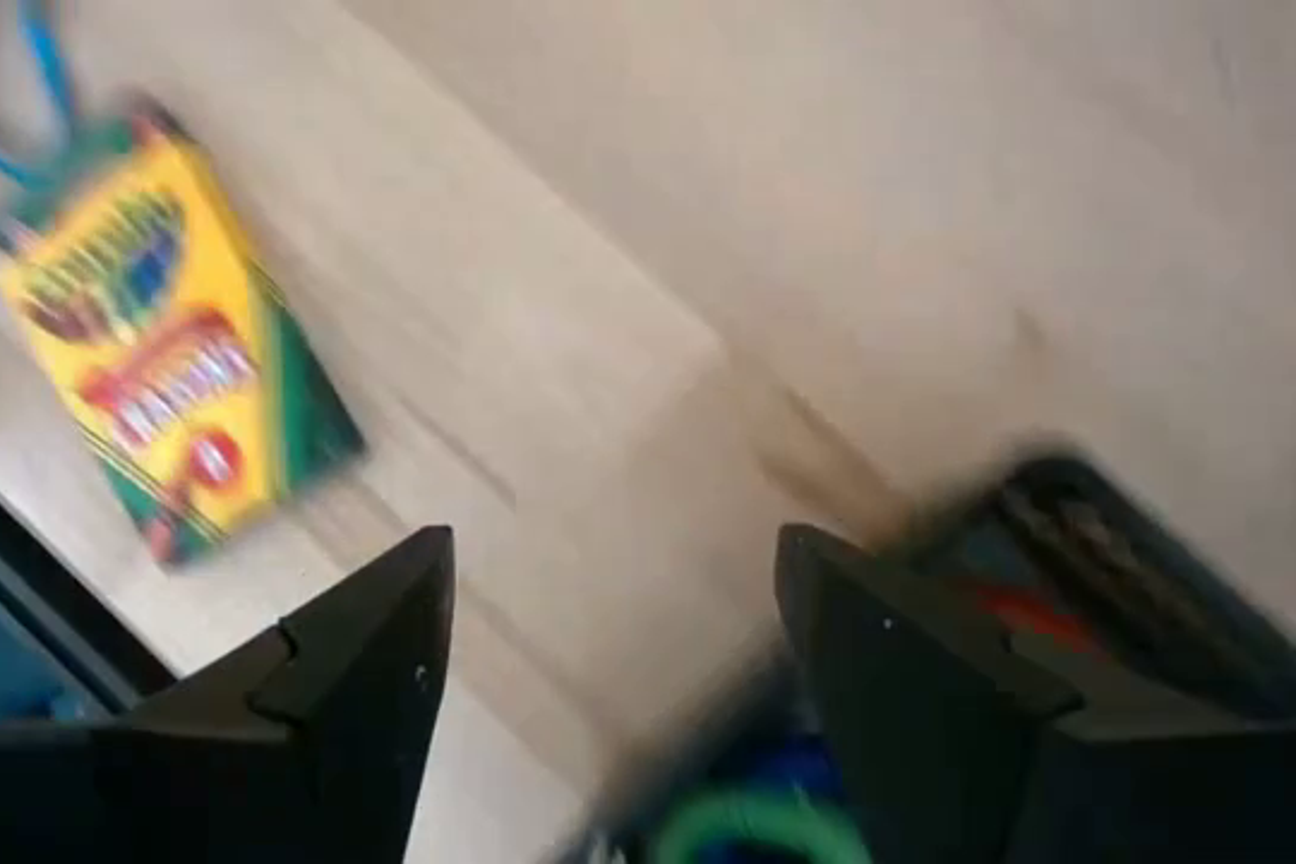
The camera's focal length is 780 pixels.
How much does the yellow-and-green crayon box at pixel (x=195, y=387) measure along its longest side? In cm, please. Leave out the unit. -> 11.5
